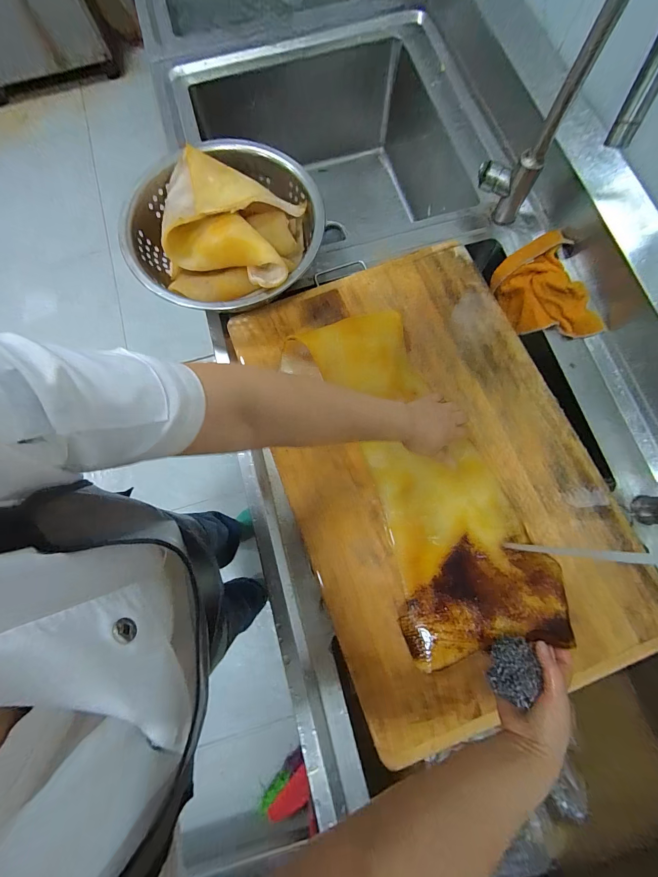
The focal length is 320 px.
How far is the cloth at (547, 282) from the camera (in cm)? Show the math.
Endpoints: (543, 233), (586, 337)
True size ≈ 20.3 cm
Size in pixels = √((586 - 543)² + (337 - 233)²) = 113 px
Depth = focal length × true size / size in pixels = 320 × 20.3 / 113 = 57.5 cm
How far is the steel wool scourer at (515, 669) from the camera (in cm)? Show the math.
Endpoints: (520, 637), (520, 709)
True size ≈ 8.0 cm
Size in pixels = 709 - 637 = 72 px
Depth = focal length × true size / size in pixels = 320 × 8.0 / 72 = 35.6 cm
